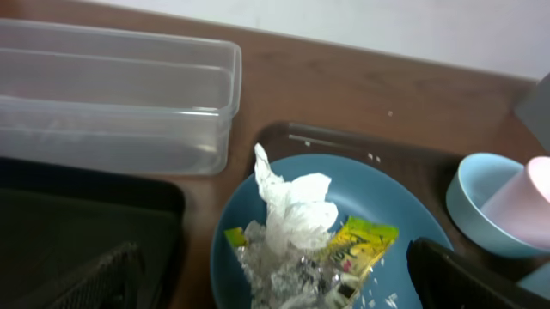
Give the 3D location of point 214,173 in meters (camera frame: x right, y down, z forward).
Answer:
(-0.069, 0.021, 0.310)

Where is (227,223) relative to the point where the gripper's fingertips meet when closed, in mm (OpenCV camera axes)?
(-40, 23, 135)

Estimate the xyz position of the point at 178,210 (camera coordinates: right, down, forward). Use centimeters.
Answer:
(-9.6, 5.4, 27.0)

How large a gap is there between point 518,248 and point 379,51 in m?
0.431

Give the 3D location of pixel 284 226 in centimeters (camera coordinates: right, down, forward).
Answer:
(0.7, 6.4, 25.0)

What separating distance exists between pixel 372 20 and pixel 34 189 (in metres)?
0.567

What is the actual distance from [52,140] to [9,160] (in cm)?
4.2

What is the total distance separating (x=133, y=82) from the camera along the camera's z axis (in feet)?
1.201

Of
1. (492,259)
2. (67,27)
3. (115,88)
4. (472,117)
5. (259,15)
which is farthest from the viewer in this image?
(259,15)

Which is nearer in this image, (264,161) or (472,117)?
(264,161)

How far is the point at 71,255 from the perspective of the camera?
23.4 cm

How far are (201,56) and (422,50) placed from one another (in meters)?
0.454

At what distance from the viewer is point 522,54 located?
0.548 m

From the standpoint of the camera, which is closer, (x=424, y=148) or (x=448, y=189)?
(x=448, y=189)

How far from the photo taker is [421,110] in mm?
453

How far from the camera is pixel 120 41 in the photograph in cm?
32.4

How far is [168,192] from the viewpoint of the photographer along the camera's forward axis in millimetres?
257

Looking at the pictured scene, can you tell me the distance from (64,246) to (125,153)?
0.094 metres

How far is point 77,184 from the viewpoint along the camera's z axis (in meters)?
0.262

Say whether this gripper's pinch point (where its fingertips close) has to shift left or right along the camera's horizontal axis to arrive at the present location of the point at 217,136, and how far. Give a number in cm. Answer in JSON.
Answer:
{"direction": "left", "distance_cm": 5.4}

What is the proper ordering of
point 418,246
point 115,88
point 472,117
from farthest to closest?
point 472,117
point 115,88
point 418,246

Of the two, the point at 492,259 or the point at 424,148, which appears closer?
the point at 492,259

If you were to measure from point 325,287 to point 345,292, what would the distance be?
0.016 m

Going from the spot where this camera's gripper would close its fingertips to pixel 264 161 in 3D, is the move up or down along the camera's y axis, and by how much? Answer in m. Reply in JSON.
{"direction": "up", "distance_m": 0.028}

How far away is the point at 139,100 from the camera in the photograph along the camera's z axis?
1.230 ft

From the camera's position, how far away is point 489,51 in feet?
1.807

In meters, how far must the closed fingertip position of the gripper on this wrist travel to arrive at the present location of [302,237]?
0.165
